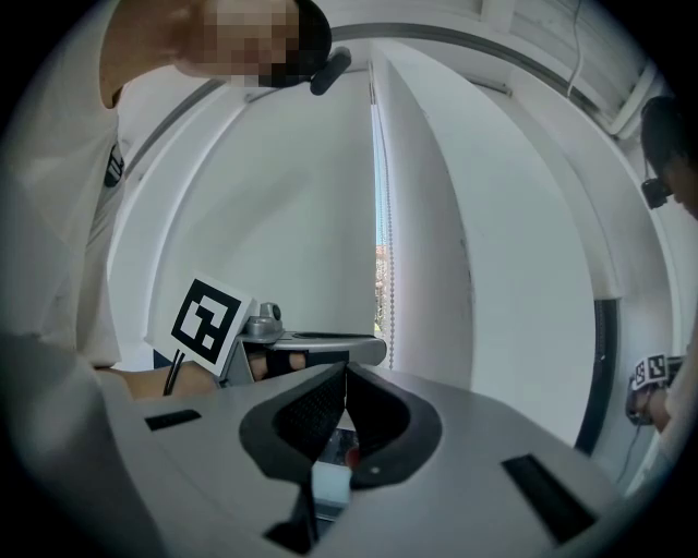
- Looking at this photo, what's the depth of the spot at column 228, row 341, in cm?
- 10.1 centimetres.
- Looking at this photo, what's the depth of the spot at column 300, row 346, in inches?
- 5.2 inches.
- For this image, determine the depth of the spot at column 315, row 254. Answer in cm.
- 27.7 centimetres.
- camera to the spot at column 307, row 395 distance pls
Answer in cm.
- 6.8 centimetres.
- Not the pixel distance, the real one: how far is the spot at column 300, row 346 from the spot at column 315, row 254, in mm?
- 177 millimetres.
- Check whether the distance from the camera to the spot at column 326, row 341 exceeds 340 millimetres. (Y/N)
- N.
